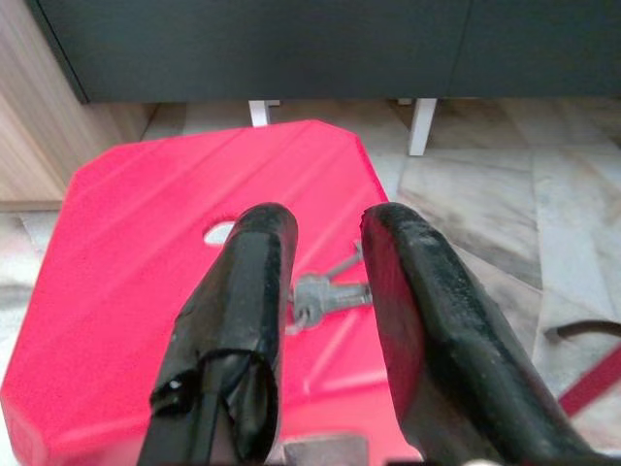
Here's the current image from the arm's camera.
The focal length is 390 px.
Hey, which is nearer the camera, the keys located at column 320, row 290 or pixel column 83, row 123?
Answer: keys located at column 320, row 290
Pixel column 83, row 183 nearer to the lens than pixel column 550, row 159? Answer yes or no.
Answer: yes
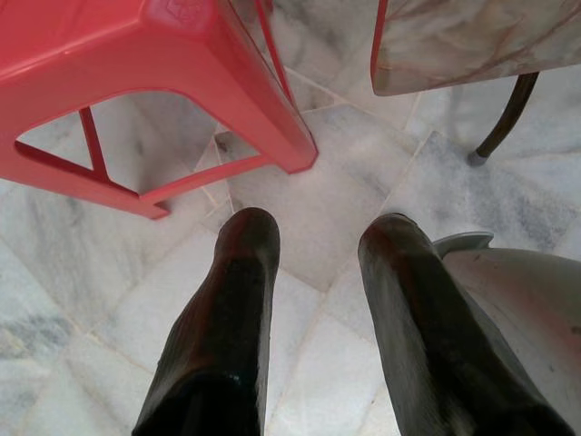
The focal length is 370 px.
Hey, which is nearer the camera, pixel column 108, row 39 or the marble floor located at column 362, row 191?
Answer: pixel column 108, row 39
